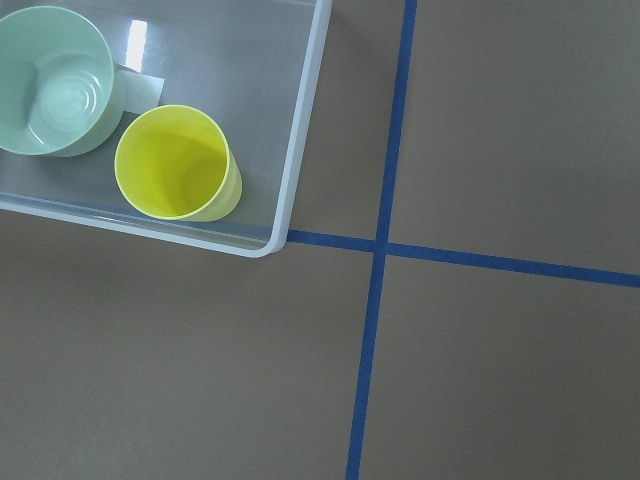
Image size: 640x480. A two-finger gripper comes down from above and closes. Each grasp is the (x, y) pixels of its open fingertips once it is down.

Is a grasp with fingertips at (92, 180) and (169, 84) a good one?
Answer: No

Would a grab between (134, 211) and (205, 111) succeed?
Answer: Yes

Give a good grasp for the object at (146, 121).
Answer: [[147, 222], [223, 122]]

